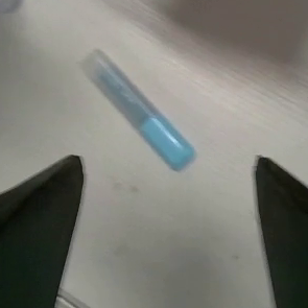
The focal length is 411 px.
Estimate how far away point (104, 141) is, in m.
0.34
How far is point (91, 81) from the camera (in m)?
0.34
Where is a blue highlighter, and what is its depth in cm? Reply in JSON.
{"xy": [139, 111], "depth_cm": 32.9}
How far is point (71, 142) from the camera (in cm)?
34.7
